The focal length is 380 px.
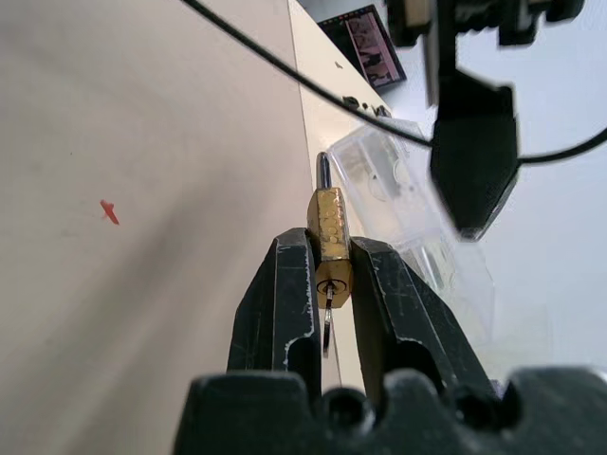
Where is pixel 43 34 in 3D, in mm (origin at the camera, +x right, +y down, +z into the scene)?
(-155, -115, 224)

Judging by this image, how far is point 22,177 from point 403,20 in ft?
0.62

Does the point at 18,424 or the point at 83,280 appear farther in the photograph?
the point at 83,280

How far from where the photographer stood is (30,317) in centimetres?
16.1

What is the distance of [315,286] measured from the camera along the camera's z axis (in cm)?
7.1

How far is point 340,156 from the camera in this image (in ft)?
1.62

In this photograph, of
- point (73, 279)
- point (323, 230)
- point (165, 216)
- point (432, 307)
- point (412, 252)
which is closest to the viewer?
point (432, 307)

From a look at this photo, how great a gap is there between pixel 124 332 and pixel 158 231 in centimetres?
6.6

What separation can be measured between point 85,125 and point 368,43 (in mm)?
973

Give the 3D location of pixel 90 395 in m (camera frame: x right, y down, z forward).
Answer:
(-0.094, 0.077, 0.167)

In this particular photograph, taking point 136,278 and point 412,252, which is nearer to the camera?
point 136,278

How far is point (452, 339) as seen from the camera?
0.06 m

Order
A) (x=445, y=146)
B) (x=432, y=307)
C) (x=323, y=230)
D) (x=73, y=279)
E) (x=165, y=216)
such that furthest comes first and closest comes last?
(x=165, y=216), (x=73, y=279), (x=445, y=146), (x=323, y=230), (x=432, y=307)

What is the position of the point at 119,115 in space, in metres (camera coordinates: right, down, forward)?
(-0.119, -0.073, 0.246)

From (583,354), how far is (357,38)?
3.022 feet

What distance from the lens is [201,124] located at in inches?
12.27

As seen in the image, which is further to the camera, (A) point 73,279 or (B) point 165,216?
(B) point 165,216

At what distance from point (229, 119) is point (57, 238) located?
0.666 ft

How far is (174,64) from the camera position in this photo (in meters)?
0.32

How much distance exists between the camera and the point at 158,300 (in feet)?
0.70

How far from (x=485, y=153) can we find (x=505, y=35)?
1.85 inches

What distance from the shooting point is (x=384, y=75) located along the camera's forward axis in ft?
3.11

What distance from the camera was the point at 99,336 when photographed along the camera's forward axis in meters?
0.18
